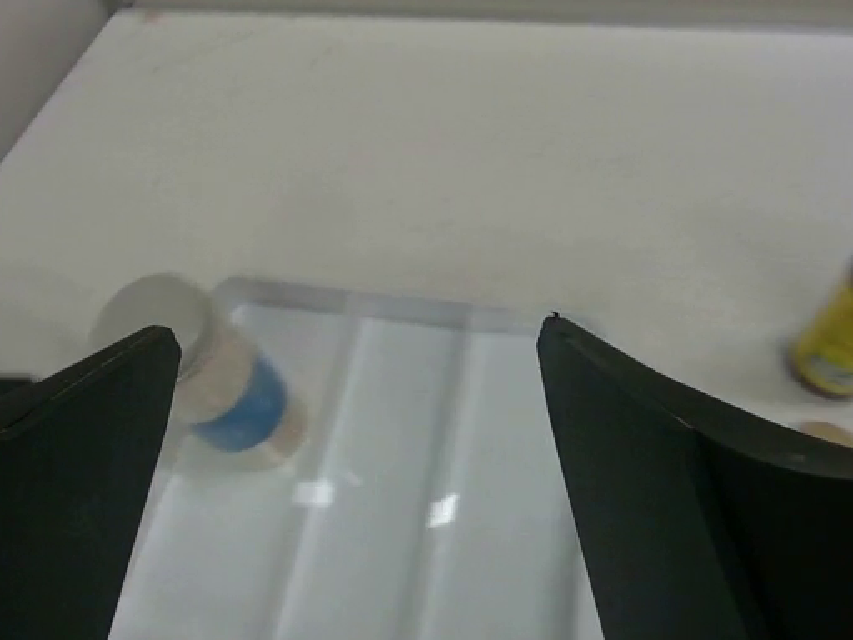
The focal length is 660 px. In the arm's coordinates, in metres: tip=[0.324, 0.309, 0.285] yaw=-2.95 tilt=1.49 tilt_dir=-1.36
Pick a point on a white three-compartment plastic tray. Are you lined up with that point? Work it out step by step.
White three-compartment plastic tray: pixel (417, 527)
Where the gripper would land if lowered straight down: (487, 557)
Offset right in the image ≈ -0.038 m
Offset up in the image ≈ 0.019 m
Image right, in the arm's axes = (cos(yaw), sin(yaw)) = (cos(-2.95), sin(-2.95)) = (-0.982, -0.190)
Image up, in the arm's axes = (-sin(yaw), cos(yaw)) = (0.190, -0.982)
Move = offset right · image right + offset up · image up = -0.038 · (-0.982, -0.190) + 0.019 · (0.190, -0.982) = (0.041, -0.011) m
New position = tip + move = (0.324, 0.309) + (0.041, -0.011) = (0.365, 0.298) m
Distance to move = √(0.041² + (-0.011)²) = 0.042 m
Lined up (within 0.02 m)? 0.042 ≥ 0.02, so no
